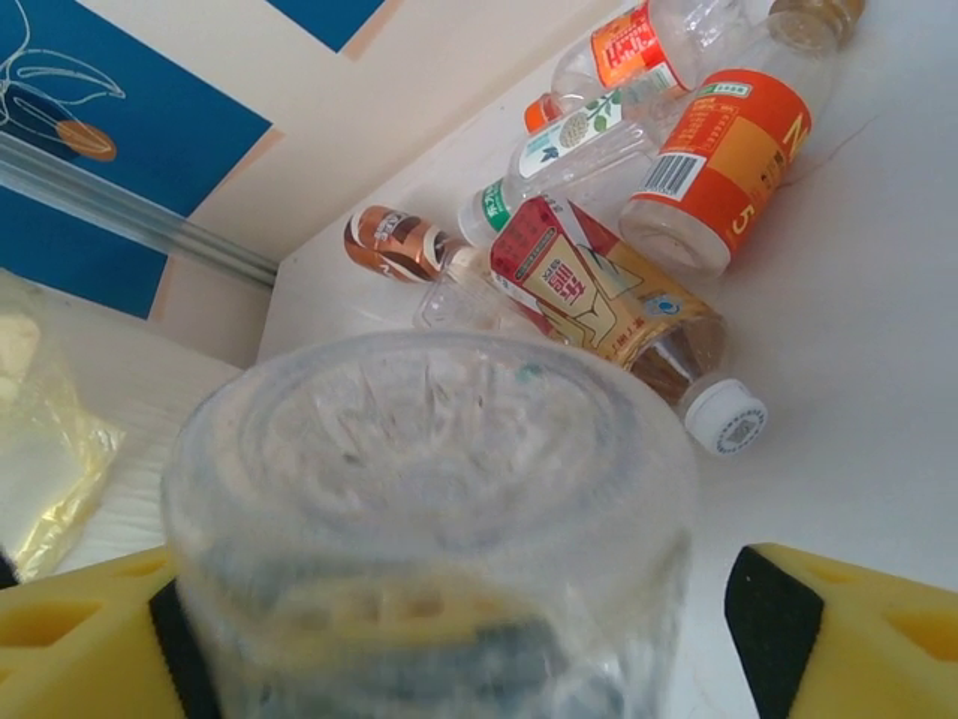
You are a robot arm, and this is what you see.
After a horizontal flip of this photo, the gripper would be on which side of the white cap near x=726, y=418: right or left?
right

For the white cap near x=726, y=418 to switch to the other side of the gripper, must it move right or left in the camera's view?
left

